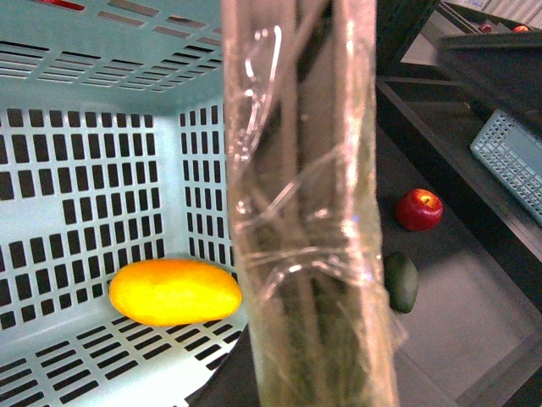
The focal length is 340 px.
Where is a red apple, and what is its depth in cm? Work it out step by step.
Position in the image: (418, 211)
Endpoints: (395, 210), (442, 210)
Apparent size = 442 − 395 = 47 px
Real size ≈ 8.7 cm
Depth = focal length × real size ÷ apparent size = 340 × 8.7 ÷ 47 = 62.9 cm
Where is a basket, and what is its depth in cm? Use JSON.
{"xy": [113, 174], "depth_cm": 30.0}
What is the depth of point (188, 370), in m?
0.246
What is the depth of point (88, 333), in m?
0.289
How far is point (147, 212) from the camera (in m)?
0.328
